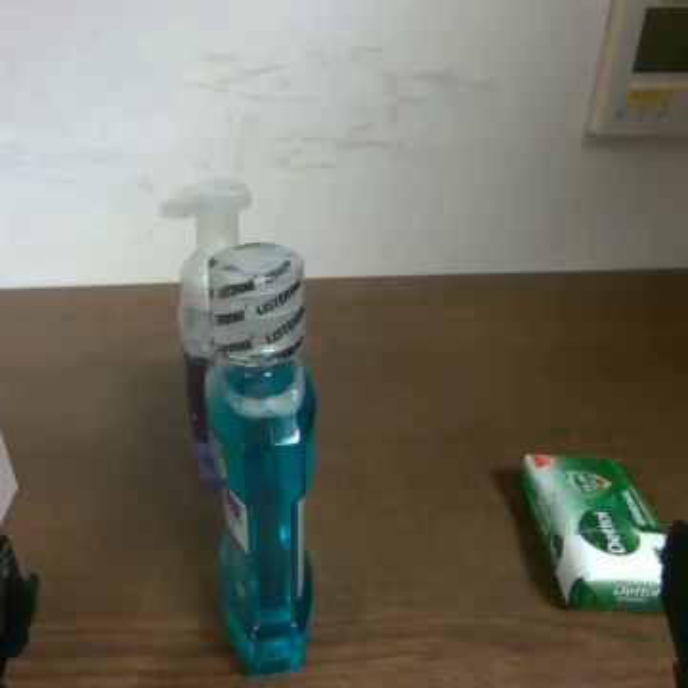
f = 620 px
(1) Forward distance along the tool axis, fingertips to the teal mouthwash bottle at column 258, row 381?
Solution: Approximately 0.11 m.
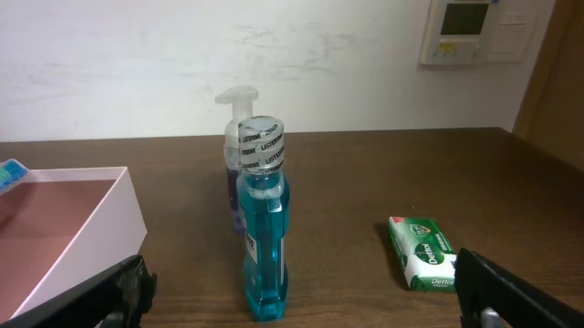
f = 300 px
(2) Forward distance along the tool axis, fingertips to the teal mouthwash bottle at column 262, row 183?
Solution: Approximately 0.11 m.
